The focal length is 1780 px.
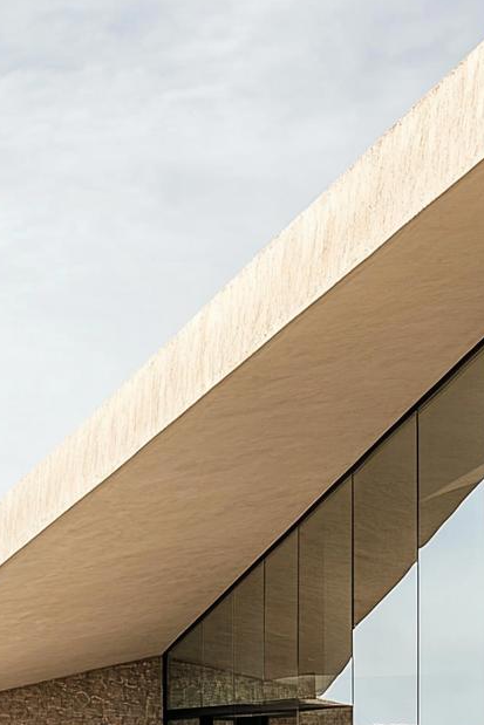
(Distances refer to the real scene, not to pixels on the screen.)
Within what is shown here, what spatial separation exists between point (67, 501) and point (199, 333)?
118 inches

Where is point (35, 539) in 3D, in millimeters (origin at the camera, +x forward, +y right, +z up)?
(16959, -1978, -1697)

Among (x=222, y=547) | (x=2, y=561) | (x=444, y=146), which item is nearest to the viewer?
(x=444, y=146)

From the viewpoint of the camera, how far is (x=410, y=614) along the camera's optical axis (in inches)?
693

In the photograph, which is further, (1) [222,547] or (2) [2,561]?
(1) [222,547]

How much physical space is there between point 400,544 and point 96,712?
954 cm

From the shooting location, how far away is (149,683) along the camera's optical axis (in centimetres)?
2635

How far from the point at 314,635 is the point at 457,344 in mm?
5769

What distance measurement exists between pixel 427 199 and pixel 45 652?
13.5m

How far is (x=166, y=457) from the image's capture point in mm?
15528

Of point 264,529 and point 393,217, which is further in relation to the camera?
point 264,529

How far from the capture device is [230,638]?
23575mm

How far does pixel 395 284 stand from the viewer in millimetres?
12841

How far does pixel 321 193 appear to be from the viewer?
12378 millimetres

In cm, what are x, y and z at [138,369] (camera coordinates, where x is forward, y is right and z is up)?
(1498, -87, -6)

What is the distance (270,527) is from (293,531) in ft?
1.56

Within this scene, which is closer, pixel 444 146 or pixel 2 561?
pixel 444 146

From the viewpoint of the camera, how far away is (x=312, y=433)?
16.9 m

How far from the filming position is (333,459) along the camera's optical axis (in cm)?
1860

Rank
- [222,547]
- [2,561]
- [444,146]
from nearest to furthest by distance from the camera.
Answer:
[444,146] < [2,561] < [222,547]

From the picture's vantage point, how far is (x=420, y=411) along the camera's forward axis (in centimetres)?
1761

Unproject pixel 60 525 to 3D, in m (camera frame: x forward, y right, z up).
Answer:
(16.73, -1.72, -1.54)

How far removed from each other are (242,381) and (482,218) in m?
2.64
